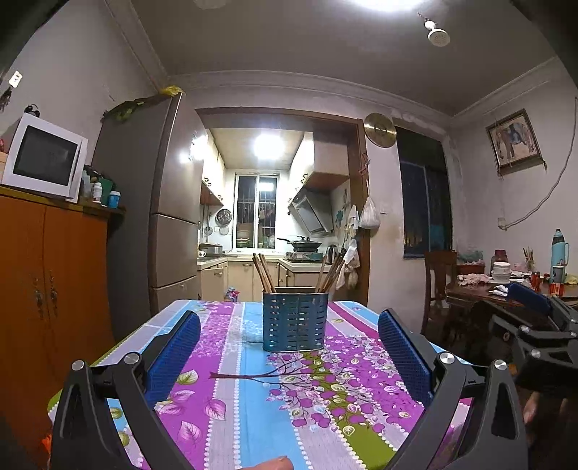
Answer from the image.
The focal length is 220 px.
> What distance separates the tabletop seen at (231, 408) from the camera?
256 mm.
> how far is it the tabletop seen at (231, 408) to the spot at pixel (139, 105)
1473 mm.
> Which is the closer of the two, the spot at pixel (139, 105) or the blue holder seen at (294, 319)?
The blue holder seen at (294, 319).
